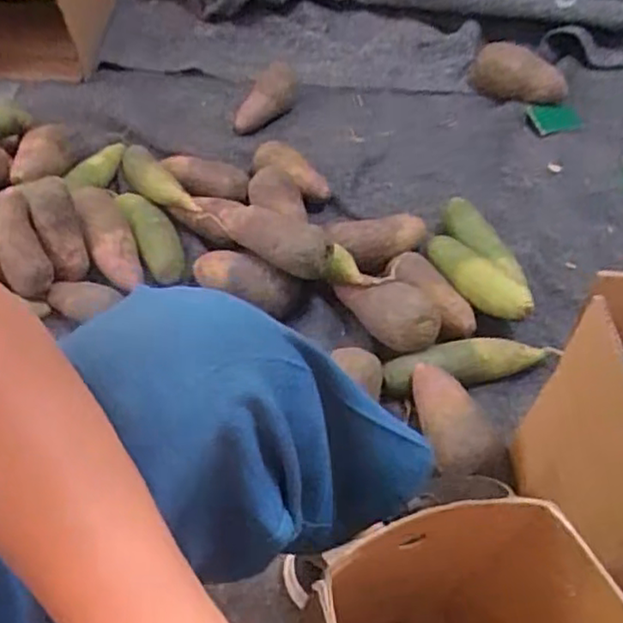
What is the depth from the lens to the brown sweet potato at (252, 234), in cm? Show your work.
Edges: (169, 209), (327, 262)
Physical span parallel to the image plane ≈ 22.7 cm
Span in the image = √((327 − 169)² + (262 − 209)²) = 167 px
Focal length ≈ 670 px
Depth = focal length × physical span ÷ span in the image = 670 × 22.7 ÷ 167 = 91.1 cm
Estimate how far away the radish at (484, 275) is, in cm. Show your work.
Edges: (426, 243), (526, 317)
Physical span parallel to the image plane ≈ 16.2 cm
Span in the image = √((526 − 426)² + (317 − 243)²) = 124 px
Depth = focal length × physical span ÷ span in the image = 670 × 16.2 ÷ 124 = 87.5 cm
